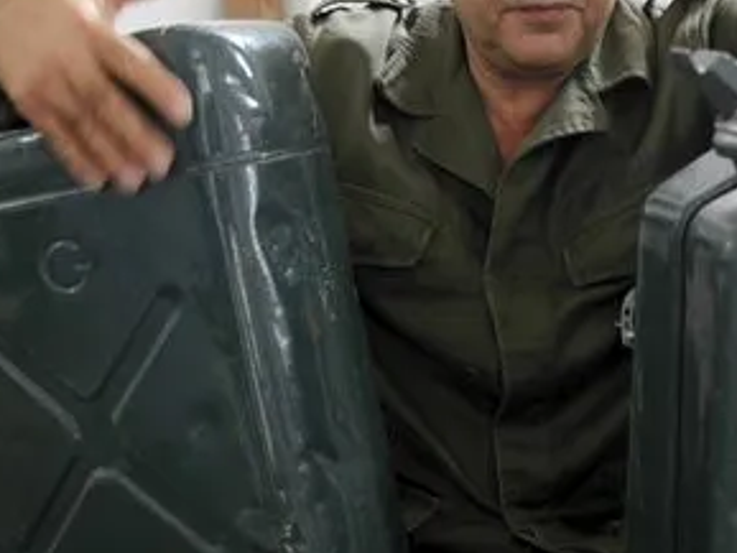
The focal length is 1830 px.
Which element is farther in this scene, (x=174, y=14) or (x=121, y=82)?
(x=174, y=14)

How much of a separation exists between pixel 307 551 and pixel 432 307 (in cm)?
43

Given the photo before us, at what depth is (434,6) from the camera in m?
1.95

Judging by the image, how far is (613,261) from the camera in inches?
67.5

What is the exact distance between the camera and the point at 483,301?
1752 mm

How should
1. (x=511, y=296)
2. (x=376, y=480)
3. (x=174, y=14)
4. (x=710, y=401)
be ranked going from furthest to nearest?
(x=174, y=14) → (x=511, y=296) → (x=376, y=480) → (x=710, y=401)

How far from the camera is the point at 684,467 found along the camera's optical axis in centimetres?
129

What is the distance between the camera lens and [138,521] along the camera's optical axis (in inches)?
55.4

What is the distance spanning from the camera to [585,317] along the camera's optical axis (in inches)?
68.2

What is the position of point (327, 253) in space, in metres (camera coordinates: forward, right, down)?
(1.44, -0.03, -0.02)

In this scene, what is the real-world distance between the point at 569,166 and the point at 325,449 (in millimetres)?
496

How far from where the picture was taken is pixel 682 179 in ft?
4.24

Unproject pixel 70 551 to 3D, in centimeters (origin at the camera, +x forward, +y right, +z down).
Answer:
(143, -23, 21)

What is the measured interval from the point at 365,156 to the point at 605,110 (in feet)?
0.78

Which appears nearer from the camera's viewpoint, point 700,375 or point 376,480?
point 700,375

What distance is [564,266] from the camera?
1.73 meters

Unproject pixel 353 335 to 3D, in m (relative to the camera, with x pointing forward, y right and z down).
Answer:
(1.47, -0.01, 0.05)

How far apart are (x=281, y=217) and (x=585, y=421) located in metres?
0.49

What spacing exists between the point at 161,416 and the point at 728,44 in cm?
76

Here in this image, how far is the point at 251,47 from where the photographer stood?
4.52ft

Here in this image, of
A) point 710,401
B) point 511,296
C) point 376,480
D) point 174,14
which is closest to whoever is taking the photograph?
point 710,401

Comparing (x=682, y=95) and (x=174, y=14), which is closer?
(x=682, y=95)

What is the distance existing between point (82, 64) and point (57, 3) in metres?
0.09
